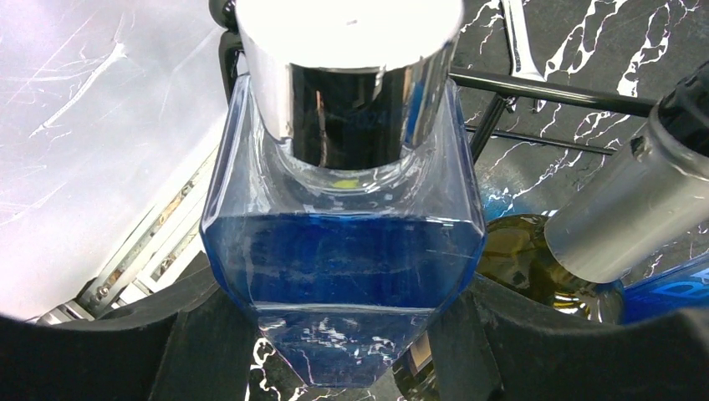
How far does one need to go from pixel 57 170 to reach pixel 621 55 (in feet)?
1.296

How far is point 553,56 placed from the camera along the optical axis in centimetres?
28.0

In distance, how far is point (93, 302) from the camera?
0.387m

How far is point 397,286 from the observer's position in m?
0.078

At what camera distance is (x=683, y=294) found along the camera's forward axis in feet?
0.560

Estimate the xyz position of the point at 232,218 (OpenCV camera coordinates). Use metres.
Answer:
(-0.023, 0.003, 0.071)

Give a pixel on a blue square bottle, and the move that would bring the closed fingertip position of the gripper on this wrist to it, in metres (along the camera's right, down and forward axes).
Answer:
[343,267], offset (0.001, -0.004, -0.074)

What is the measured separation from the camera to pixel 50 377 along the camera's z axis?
3.5 centimetres

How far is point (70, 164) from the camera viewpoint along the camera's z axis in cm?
20.4

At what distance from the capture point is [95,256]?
1.129 feet

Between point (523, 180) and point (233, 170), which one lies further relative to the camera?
point (523, 180)

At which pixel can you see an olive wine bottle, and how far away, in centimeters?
(514,252), 14.7 centimeters

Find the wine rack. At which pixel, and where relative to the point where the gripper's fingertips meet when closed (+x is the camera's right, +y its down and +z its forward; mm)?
(552, 91), offset (62, -51, -45)

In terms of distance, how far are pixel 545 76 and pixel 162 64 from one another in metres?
0.274

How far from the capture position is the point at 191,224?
349 millimetres

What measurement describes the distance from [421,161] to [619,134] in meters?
0.296

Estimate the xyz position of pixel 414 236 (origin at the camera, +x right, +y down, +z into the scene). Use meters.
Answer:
(0.013, 0.006, 0.071)

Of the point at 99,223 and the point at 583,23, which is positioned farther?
the point at 99,223

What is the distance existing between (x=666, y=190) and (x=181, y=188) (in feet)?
1.205

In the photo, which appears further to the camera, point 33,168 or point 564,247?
point 33,168
